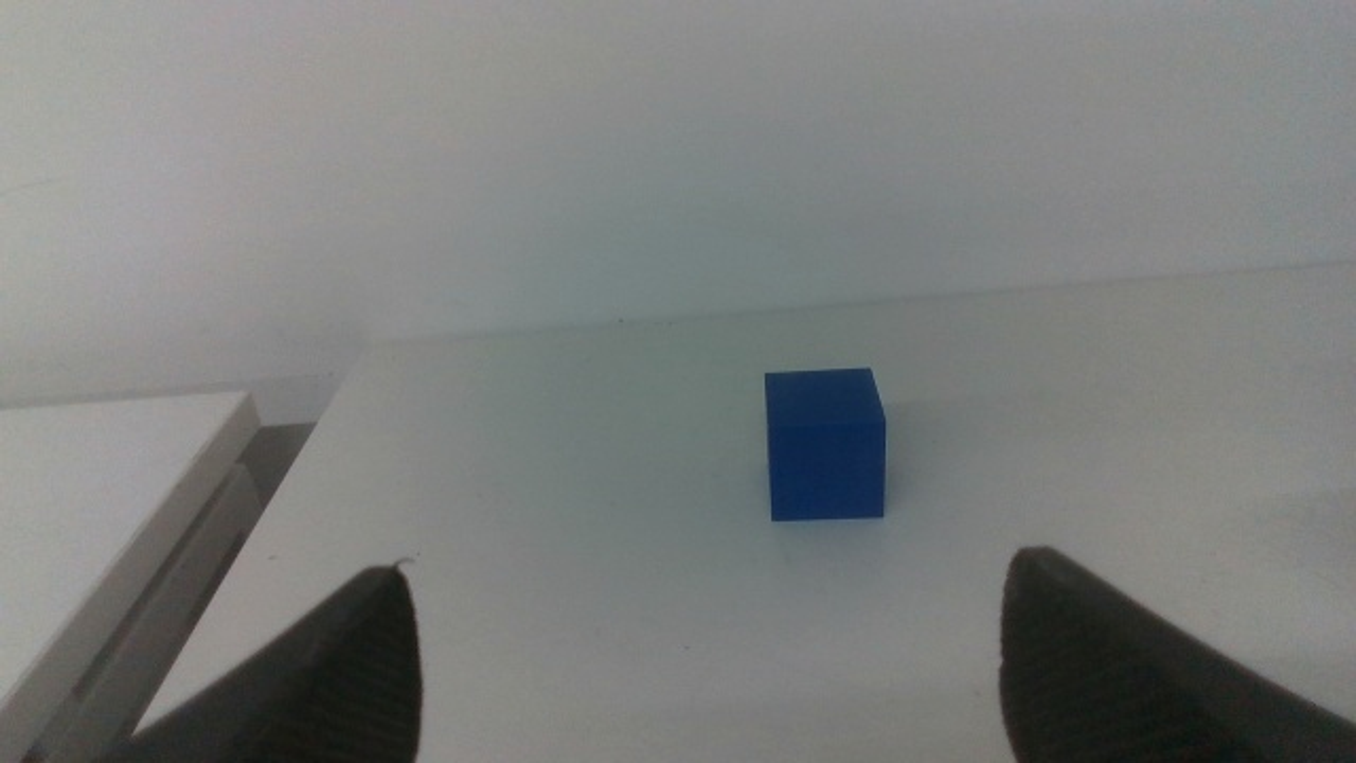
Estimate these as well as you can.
The estimated width of the blue cube seen at column 823, row 444 is 4.9 centimetres.
When the pale ledge seen at column 128, row 509 and the blue cube seen at column 823, row 444 are compared by distance to the camera, the closer is the blue cube.
